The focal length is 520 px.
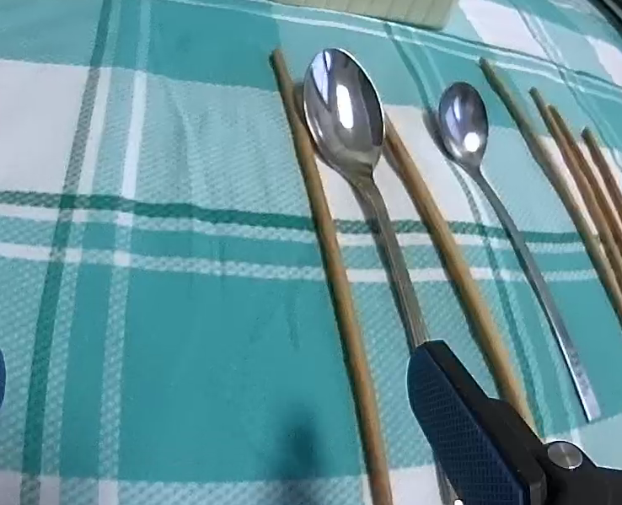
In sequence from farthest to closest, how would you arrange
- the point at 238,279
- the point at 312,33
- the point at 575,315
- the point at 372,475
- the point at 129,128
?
the point at 312,33, the point at 575,315, the point at 129,128, the point at 238,279, the point at 372,475

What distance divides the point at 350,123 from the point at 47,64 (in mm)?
140

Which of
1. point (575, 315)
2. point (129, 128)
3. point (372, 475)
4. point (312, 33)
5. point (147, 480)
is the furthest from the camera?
point (312, 33)

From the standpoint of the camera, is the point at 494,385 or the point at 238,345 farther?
the point at 494,385

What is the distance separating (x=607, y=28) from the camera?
535 mm

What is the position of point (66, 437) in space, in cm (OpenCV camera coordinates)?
(-6.5, 5.3, 12.7)

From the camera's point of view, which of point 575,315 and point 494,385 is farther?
point 575,315

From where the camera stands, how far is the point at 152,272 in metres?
0.166

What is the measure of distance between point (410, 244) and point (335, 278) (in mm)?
42

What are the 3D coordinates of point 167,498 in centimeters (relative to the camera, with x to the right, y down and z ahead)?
(-3.6, 6.9, 12.8)

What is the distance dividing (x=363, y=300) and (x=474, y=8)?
1.050ft

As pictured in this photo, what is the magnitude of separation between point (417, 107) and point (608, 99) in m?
0.244

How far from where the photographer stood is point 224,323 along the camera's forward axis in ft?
0.541

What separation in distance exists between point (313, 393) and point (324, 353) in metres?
0.015

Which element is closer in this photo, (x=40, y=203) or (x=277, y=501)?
(x=277, y=501)

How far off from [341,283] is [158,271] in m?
0.064

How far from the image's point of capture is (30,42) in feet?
0.678

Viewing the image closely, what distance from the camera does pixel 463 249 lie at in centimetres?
21.9

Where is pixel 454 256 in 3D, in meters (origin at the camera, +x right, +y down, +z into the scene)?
(0.059, 0.003, 0.209)

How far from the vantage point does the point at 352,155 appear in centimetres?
22.1

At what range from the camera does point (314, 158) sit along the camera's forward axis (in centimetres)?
22.3

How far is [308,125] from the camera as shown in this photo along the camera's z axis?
0.225m

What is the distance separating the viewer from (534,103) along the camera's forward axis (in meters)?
0.326
